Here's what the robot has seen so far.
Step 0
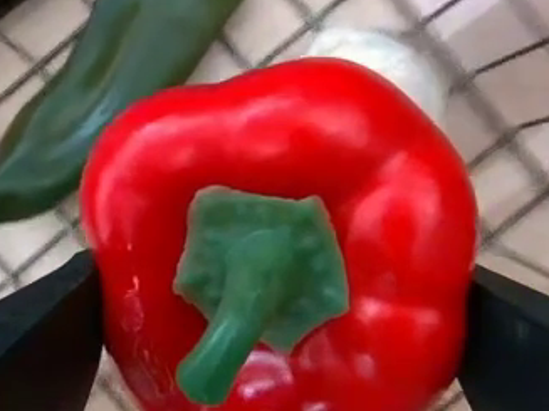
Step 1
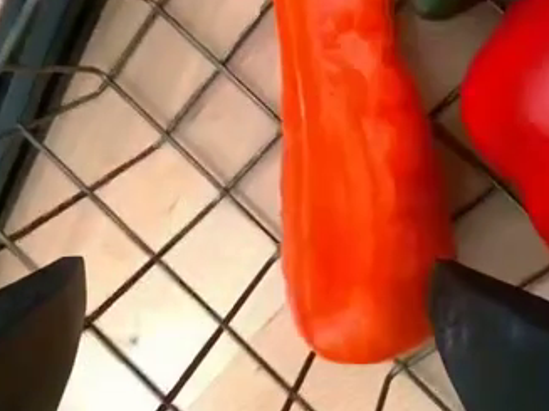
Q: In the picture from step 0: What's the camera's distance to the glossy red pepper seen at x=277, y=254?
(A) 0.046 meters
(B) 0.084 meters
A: B
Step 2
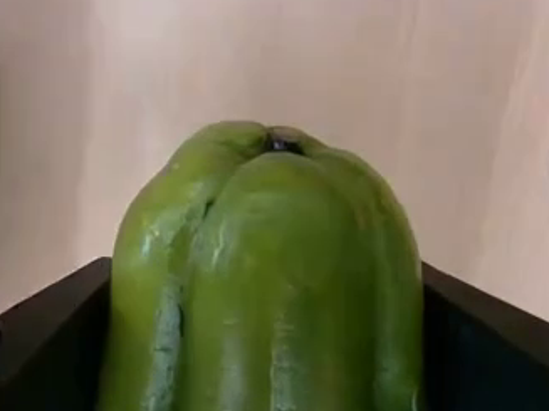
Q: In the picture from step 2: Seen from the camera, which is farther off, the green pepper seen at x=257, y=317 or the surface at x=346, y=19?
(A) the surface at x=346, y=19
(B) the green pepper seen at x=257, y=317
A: A
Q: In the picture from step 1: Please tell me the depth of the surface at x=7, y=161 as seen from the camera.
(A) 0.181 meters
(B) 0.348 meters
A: A
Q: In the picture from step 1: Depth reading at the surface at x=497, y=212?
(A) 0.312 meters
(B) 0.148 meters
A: B
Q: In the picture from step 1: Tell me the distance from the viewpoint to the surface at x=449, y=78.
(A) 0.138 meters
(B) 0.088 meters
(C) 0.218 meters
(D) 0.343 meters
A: A
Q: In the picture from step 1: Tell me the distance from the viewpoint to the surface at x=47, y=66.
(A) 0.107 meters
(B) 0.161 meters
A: B
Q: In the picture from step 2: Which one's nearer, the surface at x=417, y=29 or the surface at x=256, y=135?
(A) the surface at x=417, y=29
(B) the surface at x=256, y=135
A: B
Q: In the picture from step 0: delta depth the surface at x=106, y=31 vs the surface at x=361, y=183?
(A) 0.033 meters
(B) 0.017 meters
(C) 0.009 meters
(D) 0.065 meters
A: D
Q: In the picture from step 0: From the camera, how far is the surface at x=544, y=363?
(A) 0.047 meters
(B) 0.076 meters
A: B
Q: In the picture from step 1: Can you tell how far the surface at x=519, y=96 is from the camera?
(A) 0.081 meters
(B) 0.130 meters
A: A
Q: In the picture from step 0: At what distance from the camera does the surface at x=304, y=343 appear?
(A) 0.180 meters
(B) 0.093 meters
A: B
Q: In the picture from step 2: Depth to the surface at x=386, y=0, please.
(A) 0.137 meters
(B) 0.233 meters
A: B
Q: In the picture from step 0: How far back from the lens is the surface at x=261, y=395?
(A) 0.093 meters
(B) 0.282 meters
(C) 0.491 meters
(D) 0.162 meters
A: A
